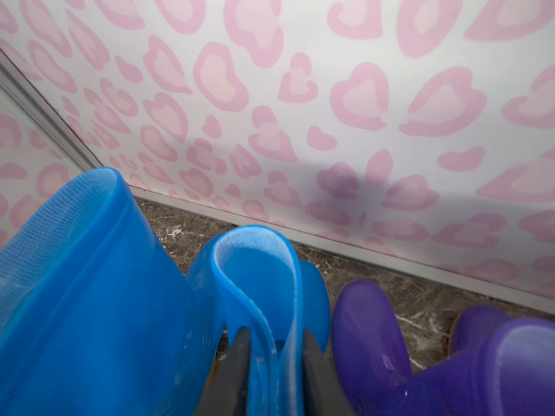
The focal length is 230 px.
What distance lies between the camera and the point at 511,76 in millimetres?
184

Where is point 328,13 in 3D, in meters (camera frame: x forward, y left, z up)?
(0.193, -0.042, 0.149)

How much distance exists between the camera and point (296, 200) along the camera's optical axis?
1.256 feet

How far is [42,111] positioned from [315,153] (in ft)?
1.661

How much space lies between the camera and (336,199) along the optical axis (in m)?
0.352

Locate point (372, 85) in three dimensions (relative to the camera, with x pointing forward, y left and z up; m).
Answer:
(0.221, -0.089, 0.108)

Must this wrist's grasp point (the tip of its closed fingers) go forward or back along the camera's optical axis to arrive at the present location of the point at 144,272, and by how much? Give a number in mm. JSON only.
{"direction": "forward", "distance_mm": 74}

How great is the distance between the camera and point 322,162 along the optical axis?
308 mm

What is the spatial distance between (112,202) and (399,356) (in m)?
0.314

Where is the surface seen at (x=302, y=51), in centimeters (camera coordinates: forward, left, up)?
(22.0, -2.4, 13.7)

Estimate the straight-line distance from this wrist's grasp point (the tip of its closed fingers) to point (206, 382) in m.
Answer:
0.235

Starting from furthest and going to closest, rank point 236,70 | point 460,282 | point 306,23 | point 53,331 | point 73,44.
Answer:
point 460,282 > point 73,44 > point 236,70 > point 306,23 > point 53,331

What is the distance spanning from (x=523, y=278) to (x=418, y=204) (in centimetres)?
19.6

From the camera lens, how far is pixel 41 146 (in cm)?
45.3

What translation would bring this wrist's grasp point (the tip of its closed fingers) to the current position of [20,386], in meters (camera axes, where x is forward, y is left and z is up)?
(0.005, 0.113, -0.023)

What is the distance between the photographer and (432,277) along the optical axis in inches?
14.82

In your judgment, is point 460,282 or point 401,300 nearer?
point 401,300

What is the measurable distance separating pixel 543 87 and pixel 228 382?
28.0 centimetres

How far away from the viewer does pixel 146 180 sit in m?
0.517

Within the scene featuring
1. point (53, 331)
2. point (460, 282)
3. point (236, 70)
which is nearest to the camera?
point (53, 331)

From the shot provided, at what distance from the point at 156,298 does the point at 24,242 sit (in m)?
0.087

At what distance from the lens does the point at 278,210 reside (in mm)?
423

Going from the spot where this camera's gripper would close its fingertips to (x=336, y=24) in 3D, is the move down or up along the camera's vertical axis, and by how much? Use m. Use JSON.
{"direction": "up", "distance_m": 0.194}

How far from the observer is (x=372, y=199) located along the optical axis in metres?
0.325

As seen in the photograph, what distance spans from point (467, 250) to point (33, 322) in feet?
1.455

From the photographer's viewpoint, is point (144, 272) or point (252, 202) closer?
point (144, 272)

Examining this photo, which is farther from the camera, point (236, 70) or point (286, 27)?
point (236, 70)
